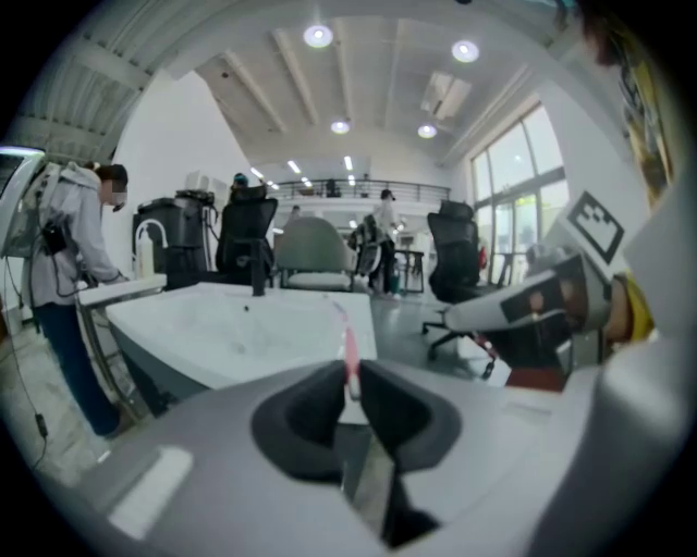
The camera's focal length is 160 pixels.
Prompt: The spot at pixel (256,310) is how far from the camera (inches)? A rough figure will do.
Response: It's roughly 15 in from the lens.

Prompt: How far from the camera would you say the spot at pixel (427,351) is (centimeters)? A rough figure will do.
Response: The spot at pixel (427,351) sits about 97 cm away.

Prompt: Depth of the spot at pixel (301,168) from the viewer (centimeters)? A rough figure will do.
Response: Depth: 559 cm.

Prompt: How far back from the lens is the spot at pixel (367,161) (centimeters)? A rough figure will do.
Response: About 541 cm.

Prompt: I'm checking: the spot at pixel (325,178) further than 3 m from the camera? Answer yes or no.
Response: Yes

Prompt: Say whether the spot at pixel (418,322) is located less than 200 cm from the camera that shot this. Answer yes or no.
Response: Yes

